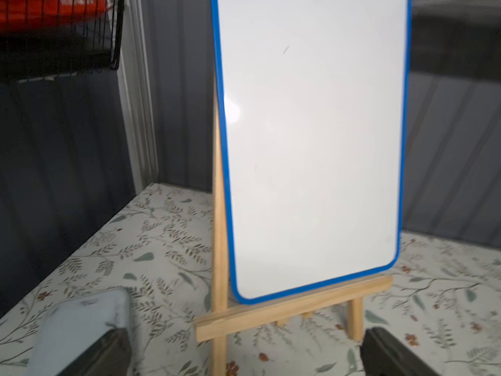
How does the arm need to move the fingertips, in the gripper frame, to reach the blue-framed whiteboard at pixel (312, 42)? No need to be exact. The blue-framed whiteboard is 66mm right, 107mm up and 210mm forward.
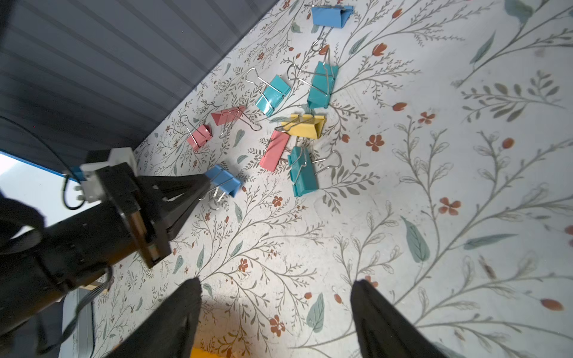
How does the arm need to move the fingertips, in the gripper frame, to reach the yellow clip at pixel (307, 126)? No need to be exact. The yellow clip at pixel (307, 126) is 33mm right, 31mm up and 173mm forward.
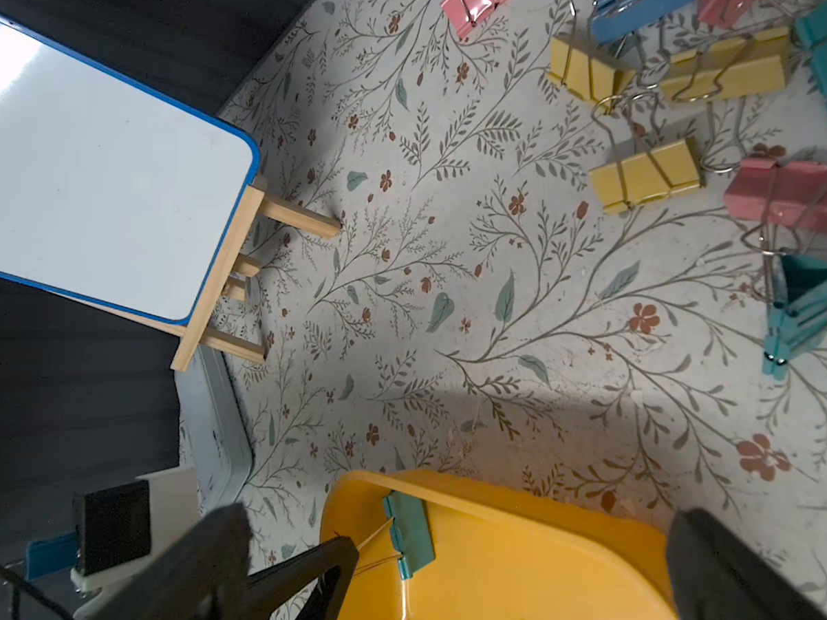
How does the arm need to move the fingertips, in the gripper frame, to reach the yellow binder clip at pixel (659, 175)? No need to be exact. The yellow binder clip at pixel (659, 175) is 97mm right, 23mm up and 167mm forward.
